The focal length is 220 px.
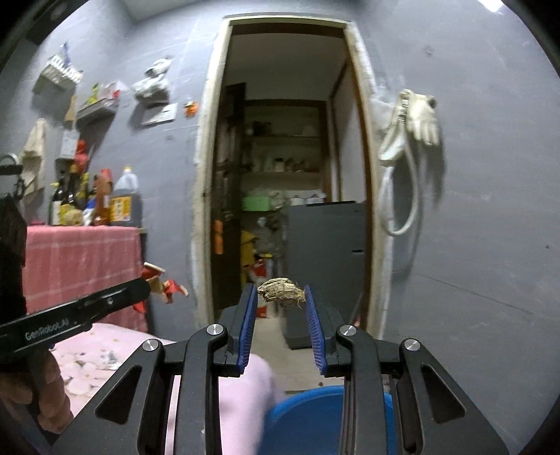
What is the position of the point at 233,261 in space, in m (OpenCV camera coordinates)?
(-0.335, 0.211, 1.587)

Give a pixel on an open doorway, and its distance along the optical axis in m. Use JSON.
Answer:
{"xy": [287, 140], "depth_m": 2.038}

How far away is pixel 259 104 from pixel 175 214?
1763 mm

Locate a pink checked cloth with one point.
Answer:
[81,263]

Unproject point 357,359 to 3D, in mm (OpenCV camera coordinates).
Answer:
(28, 43, 61)

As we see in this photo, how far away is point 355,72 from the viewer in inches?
31.95

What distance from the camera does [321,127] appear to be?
6.414ft

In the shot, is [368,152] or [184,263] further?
[368,152]

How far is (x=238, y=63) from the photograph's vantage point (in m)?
1.337

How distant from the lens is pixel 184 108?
2.425 feet

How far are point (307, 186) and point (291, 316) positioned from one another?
1.314 metres

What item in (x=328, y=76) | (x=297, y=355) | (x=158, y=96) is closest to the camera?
(x=158, y=96)

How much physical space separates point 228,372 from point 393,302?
886 millimetres

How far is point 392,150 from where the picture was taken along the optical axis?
0.630 meters

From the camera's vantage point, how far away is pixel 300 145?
203.9cm

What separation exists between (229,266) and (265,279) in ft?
0.983

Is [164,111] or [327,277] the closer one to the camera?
[164,111]

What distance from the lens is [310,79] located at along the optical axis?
162.5cm

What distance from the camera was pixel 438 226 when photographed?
0.574 meters
